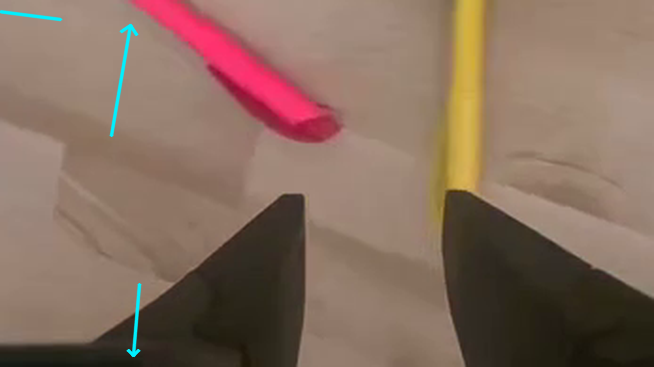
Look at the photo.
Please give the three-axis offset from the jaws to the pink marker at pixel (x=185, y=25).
0.059 meters left, 0.008 meters up and 0.123 meters forward, relative to the hand.
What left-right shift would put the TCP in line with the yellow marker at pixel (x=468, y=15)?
That's 0.038 meters right.
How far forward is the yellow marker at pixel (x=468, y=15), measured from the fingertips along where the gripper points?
I'd say 0.101 meters.
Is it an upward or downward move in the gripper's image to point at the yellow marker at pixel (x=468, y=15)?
It has to go up to point at the yellow marker at pixel (x=468, y=15).
